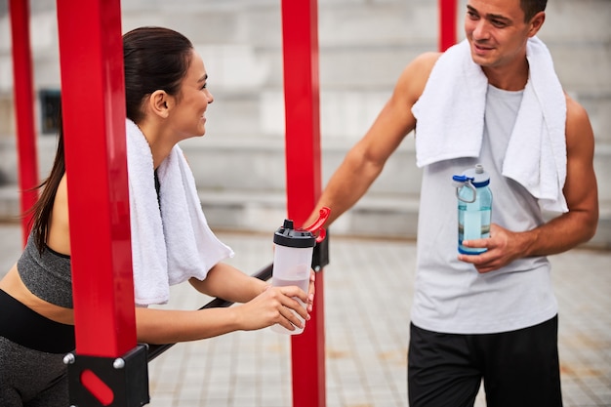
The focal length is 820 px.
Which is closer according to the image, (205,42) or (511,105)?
(511,105)

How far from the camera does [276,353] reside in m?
4.29

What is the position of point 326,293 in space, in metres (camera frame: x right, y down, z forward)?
(0.14, 0.58, 5.34)

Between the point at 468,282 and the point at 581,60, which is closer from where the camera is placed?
the point at 468,282

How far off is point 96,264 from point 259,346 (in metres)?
3.10

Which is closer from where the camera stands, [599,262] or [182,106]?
[182,106]

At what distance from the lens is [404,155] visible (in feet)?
23.9

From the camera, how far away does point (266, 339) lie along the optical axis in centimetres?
451

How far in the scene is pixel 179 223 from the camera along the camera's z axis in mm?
1835

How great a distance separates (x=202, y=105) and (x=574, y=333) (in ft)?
11.1

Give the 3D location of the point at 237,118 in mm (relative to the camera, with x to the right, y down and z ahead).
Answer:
(-648, -812, 7836)

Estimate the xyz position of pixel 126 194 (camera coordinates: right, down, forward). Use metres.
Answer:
(-0.30, -0.01, 1.39)

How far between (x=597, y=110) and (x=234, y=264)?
3.48 m

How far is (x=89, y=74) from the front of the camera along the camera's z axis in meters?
1.30

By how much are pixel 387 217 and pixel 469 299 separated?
4708mm

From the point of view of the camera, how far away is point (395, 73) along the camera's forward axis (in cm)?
752

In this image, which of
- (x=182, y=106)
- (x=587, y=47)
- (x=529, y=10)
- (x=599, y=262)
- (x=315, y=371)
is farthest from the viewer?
(x=587, y=47)

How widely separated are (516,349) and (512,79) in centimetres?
73

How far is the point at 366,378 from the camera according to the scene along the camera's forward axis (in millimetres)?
3947

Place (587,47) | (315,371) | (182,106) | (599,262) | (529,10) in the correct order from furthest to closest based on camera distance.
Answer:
(587,47) > (599,262) > (315,371) > (529,10) > (182,106)

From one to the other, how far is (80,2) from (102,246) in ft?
1.28

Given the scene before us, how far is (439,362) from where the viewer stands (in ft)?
7.31

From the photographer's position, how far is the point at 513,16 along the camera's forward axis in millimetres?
2047
